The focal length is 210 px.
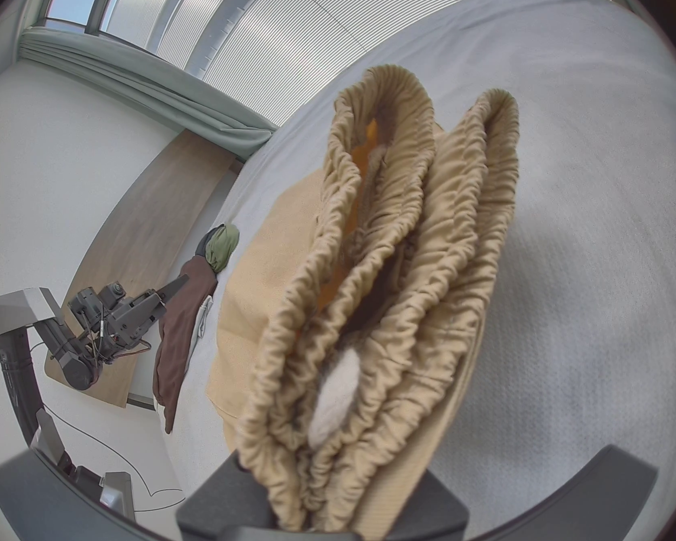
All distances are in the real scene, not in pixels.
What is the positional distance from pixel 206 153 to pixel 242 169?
0.279m

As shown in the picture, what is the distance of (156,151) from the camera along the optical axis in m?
0.836

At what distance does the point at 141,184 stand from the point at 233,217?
28.73 inches

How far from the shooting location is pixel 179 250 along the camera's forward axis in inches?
32.65

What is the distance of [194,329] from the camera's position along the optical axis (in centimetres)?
35.2

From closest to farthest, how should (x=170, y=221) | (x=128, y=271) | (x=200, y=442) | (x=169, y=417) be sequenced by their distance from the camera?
(x=200, y=442) < (x=169, y=417) < (x=128, y=271) < (x=170, y=221)

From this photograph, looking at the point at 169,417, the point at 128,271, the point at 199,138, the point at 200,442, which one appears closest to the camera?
the point at 200,442

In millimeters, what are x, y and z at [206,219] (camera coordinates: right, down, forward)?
(-690, -283, 974)

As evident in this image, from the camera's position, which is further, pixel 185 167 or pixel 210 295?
pixel 185 167

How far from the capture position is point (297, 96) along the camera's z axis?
94.8cm

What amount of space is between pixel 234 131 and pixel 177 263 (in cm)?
79.3

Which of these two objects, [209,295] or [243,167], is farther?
[243,167]

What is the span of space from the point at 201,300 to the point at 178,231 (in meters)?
0.728

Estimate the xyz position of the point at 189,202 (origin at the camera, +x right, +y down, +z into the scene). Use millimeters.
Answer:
(-771, -370, 918)

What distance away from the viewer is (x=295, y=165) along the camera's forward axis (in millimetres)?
362

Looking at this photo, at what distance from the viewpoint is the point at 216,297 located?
1.196ft

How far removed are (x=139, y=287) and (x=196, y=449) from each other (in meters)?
0.823

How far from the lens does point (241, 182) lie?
2.787 feet

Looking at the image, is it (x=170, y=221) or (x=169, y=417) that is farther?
(x=170, y=221)

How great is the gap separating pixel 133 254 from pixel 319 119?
91.9cm

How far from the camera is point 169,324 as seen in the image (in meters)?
0.387

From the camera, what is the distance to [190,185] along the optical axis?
37.00 inches

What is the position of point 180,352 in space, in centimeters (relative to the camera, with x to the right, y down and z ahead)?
(-32.3, 16.5, 34.0)
